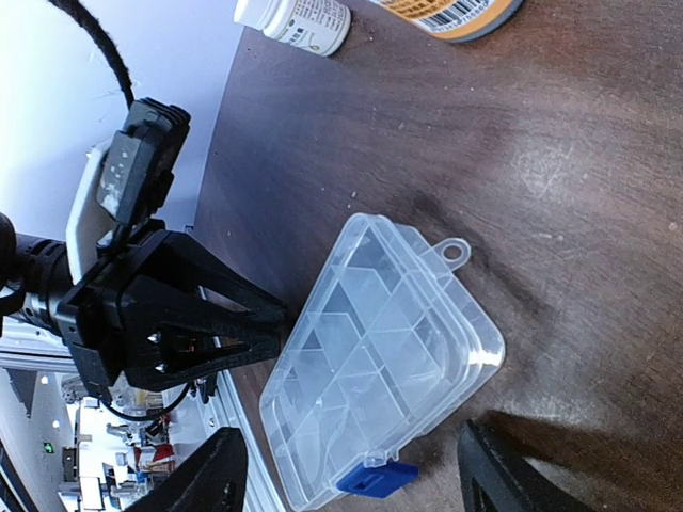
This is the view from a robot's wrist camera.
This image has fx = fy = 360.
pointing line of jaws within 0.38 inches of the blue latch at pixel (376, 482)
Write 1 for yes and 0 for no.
0
